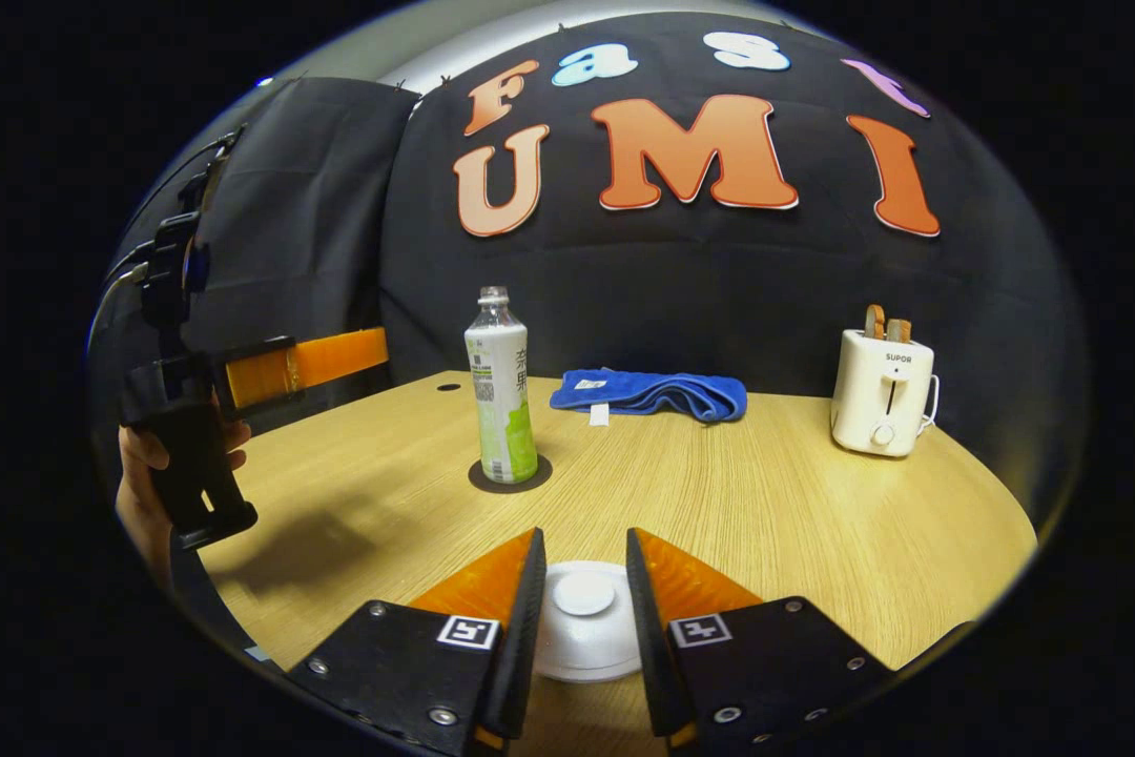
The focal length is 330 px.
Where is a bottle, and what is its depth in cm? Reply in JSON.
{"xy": [496, 334], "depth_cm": 27.2}
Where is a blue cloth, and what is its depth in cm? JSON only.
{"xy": [706, 397], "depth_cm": 43.3}
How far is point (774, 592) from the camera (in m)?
0.14
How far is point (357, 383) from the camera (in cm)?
78.8
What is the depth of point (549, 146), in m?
0.50
